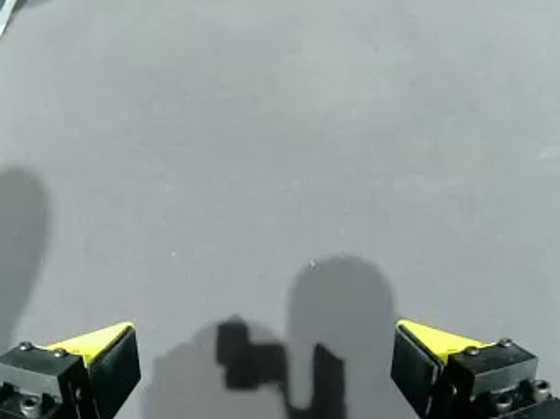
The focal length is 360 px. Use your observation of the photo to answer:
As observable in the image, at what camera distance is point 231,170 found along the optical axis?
272mm

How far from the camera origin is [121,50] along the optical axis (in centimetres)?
31.8

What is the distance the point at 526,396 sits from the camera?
0.201 feet

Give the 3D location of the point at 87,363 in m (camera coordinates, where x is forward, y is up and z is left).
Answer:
(0.075, -0.039, 0.047)

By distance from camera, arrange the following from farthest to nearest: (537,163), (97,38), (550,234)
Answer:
1. (97,38)
2. (537,163)
3. (550,234)

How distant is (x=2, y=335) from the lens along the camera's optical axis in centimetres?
22.4

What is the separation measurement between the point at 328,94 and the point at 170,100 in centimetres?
13.7

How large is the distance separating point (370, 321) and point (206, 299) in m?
0.114

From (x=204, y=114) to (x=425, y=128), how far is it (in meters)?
0.188

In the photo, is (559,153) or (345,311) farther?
(559,153)

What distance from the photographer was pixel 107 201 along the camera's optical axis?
264mm

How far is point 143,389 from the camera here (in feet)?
0.713

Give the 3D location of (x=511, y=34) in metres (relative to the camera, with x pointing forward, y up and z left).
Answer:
(0.333, 0.209, -0.285)

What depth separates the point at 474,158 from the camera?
276mm

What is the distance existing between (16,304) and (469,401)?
1.028 ft

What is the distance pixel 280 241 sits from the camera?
0.253m

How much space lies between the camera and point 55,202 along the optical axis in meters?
0.263

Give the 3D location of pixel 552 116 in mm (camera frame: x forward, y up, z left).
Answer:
(295, 97, -293)

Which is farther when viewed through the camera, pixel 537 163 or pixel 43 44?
pixel 43 44

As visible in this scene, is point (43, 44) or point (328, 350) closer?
point (328, 350)

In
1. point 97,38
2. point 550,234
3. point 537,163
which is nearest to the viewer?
point 550,234

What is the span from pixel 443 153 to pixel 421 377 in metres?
0.231

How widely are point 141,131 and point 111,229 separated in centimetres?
8.8
